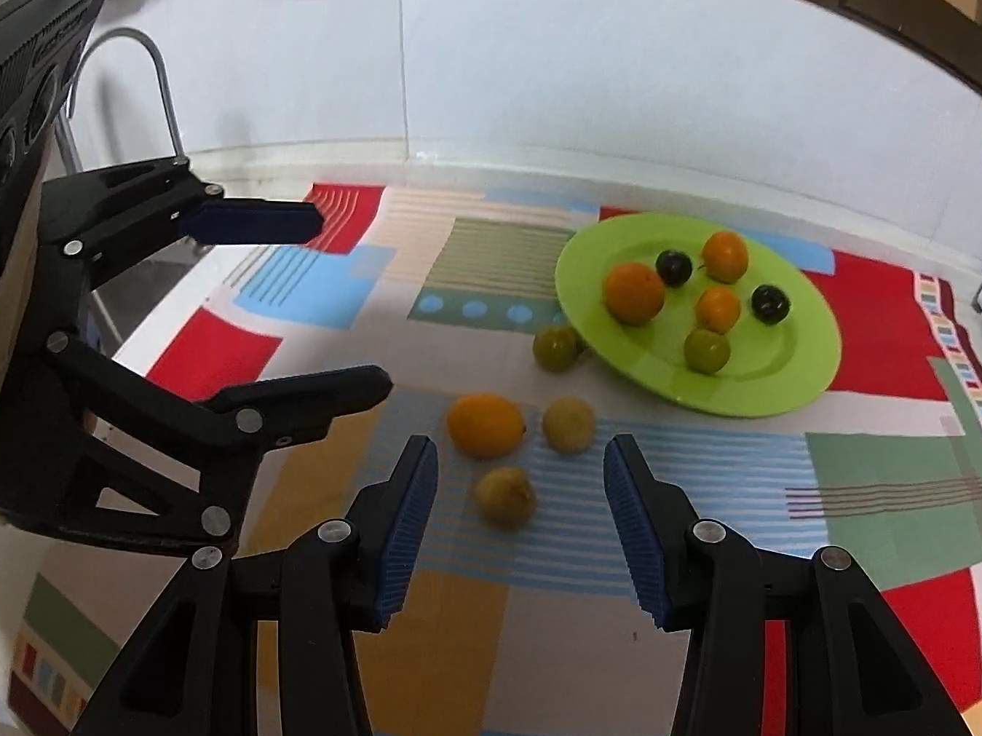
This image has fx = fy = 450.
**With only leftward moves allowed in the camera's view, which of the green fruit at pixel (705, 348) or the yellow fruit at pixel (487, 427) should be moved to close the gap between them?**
The green fruit.

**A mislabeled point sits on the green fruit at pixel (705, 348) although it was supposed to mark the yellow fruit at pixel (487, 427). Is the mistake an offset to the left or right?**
Right.

